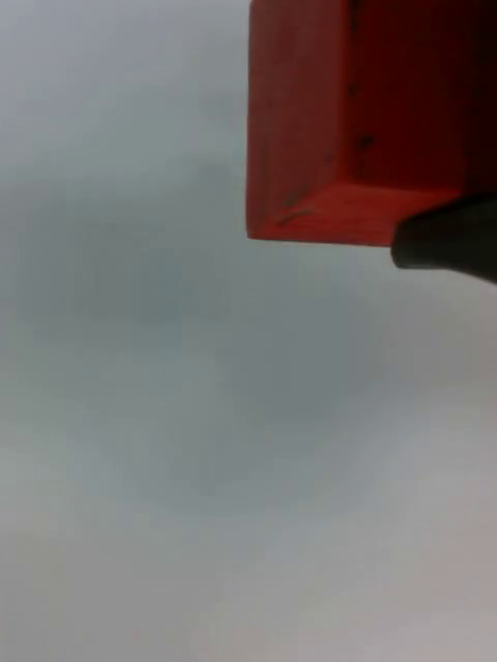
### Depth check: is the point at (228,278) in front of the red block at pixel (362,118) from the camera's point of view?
No

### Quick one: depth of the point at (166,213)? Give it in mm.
The point at (166,213) lies at roughly 215 millimetres from the camera.

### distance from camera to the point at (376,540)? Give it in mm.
The distance from the camera to the point at (376,540) comes out to 209 millimetres.

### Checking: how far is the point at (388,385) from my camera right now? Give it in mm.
The estimated depth of the point at (388,385) from the camera is 215 millimetres.

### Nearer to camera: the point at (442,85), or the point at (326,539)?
Depth-wise, of the point at (442,85) and the point at (326,539), the nearer is the point at (442,85).

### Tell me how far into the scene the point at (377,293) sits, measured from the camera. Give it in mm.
The point at (377,293) is at a depth of 218 millimetres.

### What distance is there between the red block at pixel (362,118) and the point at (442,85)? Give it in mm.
The red block at pixel (362,118) and the point at (442,85) sit about 13 millimetres from each other.

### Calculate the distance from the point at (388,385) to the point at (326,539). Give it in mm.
Taking depth into account, the point at (388,385) and the point at (326,539) are 55 millimetres apart.

